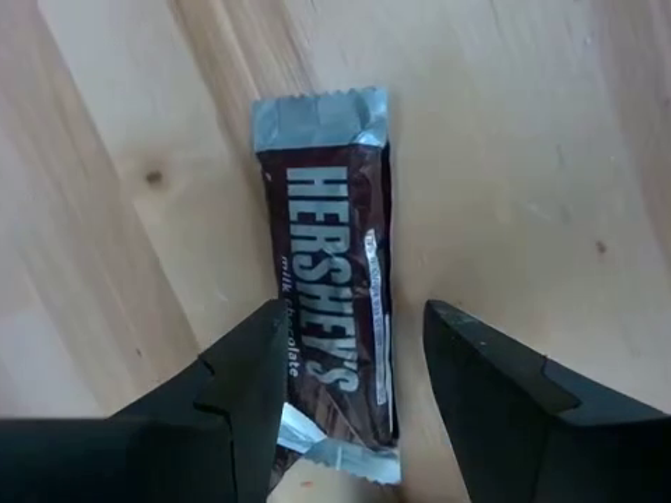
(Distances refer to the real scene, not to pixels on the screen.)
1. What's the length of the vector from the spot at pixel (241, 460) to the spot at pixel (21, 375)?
11.1 cm
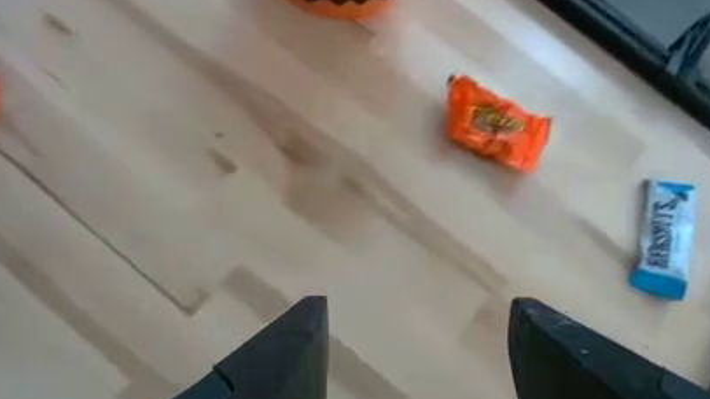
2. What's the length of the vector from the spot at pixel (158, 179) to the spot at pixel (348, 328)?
14.5 cm
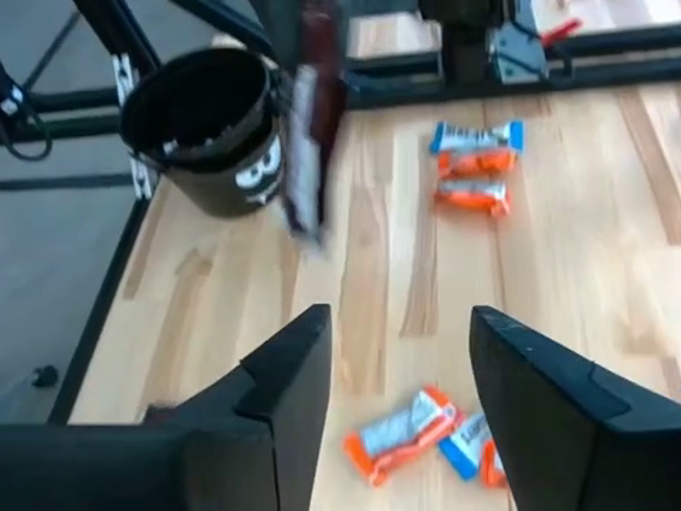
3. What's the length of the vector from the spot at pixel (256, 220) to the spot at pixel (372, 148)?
14.8 cm
